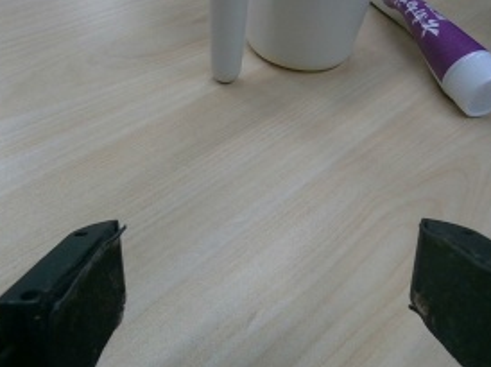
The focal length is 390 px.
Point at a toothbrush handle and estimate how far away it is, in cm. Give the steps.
Position in the image: (233, 17)
Opposite edges: (212, 41), (244, 41)
Apparent size = 244 - 212 = 32 px
Physical size ~ 1.7 cm
Depth = focal length * physical size / apparent size = 390 * 1.7 / 32 = 20.7 cm
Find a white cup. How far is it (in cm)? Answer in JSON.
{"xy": [298, 29], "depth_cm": 22.0}
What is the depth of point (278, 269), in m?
0.152
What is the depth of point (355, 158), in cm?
19.6
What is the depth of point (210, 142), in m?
0.195
